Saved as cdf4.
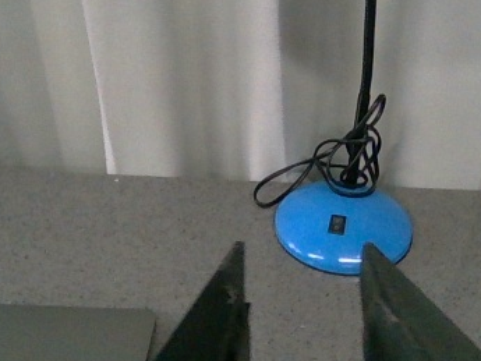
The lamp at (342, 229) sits 21 in from the camera.
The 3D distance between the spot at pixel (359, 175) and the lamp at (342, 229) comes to 3 in.
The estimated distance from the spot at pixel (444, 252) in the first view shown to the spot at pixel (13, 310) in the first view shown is 15 in.
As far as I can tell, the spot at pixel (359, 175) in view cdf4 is 23 in from the camera.
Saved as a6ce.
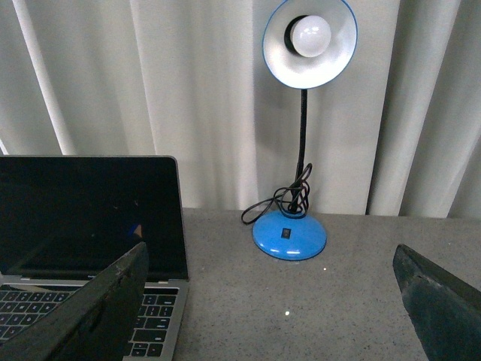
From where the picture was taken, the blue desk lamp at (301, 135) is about 20 in away.
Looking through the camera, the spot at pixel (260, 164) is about 23 in away.
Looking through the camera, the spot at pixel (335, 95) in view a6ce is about 20 in away.
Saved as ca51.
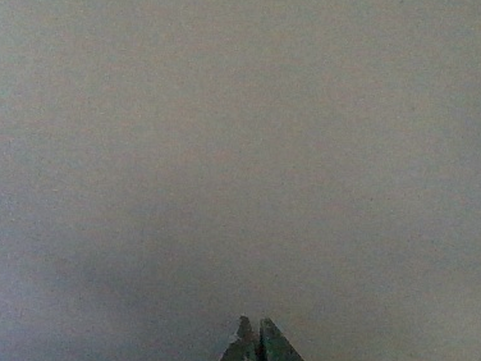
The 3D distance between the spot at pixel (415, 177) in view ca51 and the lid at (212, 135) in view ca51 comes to 2 in.
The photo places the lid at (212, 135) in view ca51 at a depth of 4 in.
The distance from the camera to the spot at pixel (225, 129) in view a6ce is 23 in.
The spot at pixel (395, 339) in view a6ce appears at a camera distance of 15 in.
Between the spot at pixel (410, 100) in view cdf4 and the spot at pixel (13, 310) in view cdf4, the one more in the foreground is the spot at pixel (13, 310) in view cdf4.
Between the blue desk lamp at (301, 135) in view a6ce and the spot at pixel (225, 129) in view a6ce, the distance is 6 in.
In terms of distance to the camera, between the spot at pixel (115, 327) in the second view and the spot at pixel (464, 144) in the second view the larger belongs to the spot at pixel (464, 144) in the second view.
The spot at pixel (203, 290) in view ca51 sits 4 in from the camera.
